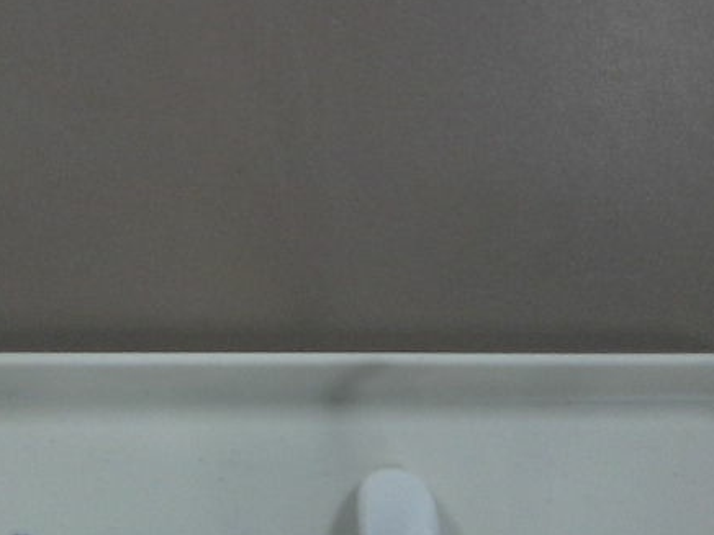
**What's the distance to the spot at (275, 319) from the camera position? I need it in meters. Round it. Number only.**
0.19

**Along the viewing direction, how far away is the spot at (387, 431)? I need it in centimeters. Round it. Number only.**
18

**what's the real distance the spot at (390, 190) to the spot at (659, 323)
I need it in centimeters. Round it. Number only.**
8

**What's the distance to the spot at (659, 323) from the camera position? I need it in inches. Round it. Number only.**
8

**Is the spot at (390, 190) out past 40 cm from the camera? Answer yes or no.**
No

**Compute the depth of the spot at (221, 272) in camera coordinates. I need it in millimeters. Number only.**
187

